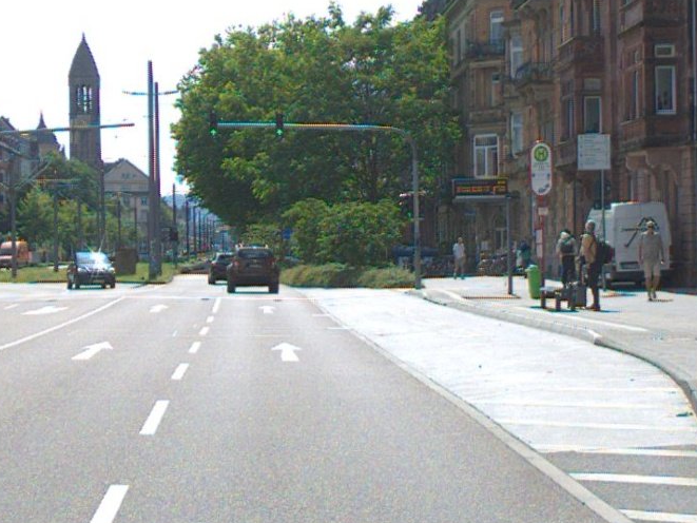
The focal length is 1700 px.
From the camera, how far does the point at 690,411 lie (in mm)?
14737

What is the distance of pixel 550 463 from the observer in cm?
1227

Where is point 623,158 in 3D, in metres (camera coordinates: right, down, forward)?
(9.82, -3.51, 61.06)

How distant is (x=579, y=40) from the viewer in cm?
6386

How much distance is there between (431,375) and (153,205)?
60161 millimetres

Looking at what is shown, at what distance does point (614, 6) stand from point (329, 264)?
1716cm

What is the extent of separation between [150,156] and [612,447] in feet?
223

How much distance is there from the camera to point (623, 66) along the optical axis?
55615mm

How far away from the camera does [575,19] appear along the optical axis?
70353 millimetres

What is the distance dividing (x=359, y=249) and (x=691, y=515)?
58704mm

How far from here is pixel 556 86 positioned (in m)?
73.7

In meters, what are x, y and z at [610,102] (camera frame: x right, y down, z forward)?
(9.65, -5.59, 62.98)

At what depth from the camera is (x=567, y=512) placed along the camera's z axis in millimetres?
9959

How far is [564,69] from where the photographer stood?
2578 inches

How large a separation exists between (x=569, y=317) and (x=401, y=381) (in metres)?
11.7

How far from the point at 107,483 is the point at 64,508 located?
1101 mm

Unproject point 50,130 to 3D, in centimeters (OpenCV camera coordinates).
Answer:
(-1018, -428, 5780)

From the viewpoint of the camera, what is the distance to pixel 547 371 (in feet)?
66.1
